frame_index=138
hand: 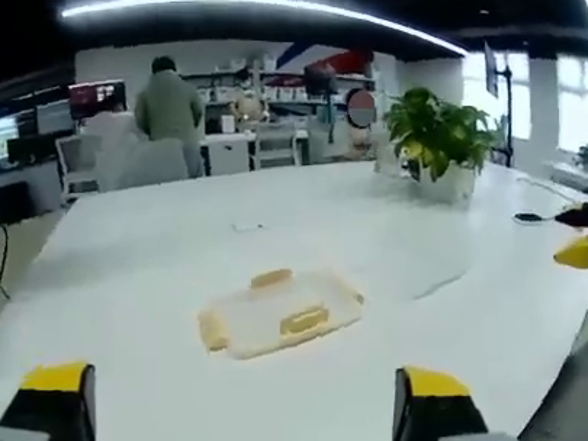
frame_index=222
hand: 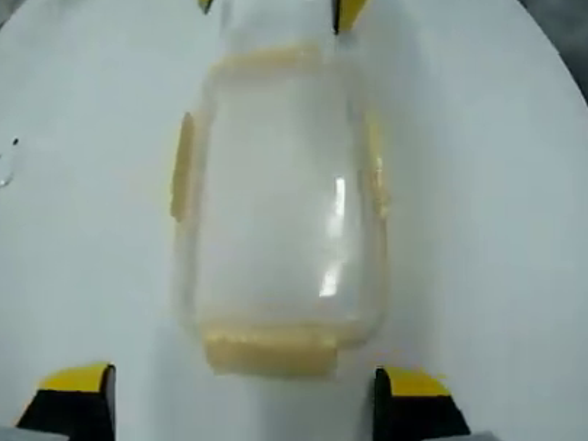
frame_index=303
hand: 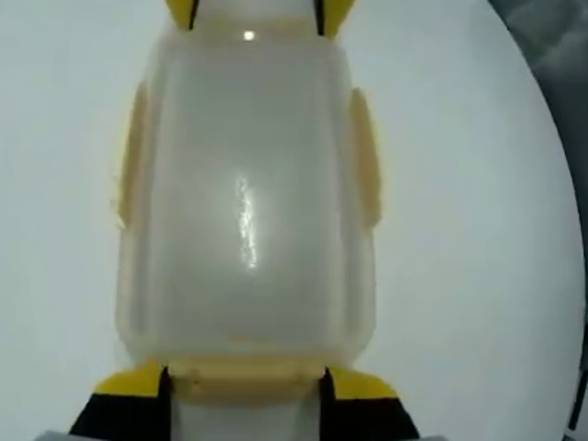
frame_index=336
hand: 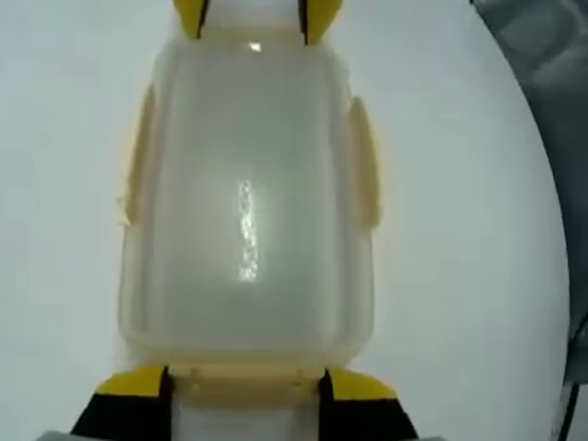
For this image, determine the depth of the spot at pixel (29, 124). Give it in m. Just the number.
0.13
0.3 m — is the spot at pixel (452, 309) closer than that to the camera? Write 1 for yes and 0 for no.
1
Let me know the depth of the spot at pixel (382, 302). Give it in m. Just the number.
0.15
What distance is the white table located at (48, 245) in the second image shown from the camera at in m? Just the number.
0.18
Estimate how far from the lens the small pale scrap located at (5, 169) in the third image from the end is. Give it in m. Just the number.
0.22
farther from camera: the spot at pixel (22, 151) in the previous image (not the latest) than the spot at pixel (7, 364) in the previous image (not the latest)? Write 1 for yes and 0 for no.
1
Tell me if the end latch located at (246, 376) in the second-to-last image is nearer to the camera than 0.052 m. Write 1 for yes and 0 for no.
0
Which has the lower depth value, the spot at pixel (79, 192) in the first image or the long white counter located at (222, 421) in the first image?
long white counter located at (222, 421) in the first image
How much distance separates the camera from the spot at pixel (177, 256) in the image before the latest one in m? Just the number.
0.13
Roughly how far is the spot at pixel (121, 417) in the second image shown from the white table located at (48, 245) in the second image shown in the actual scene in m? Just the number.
0.14
